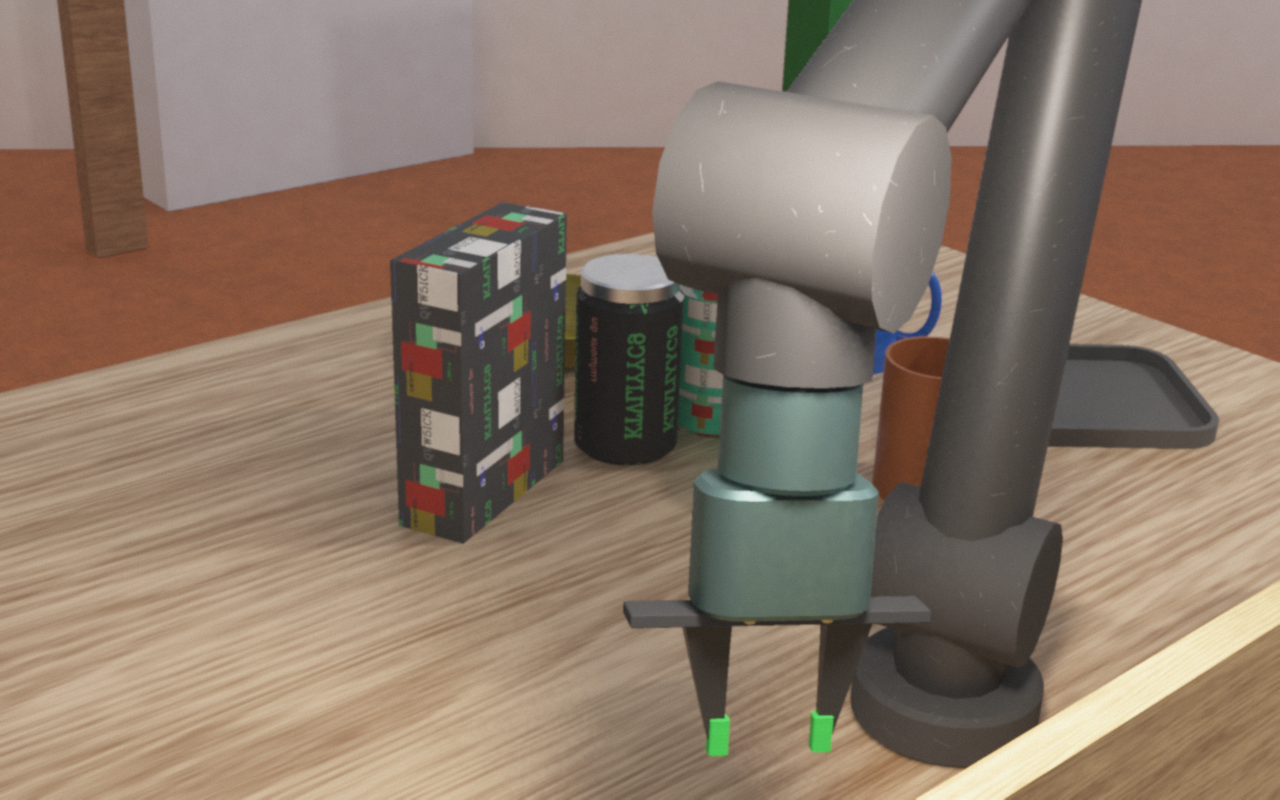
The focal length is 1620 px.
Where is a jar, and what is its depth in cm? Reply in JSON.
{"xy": [627, 360], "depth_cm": 125.2}
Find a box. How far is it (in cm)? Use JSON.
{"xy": [478, 367], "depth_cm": 113.7}
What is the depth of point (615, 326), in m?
1.242
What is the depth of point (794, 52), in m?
2.663
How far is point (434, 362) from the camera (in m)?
1.124
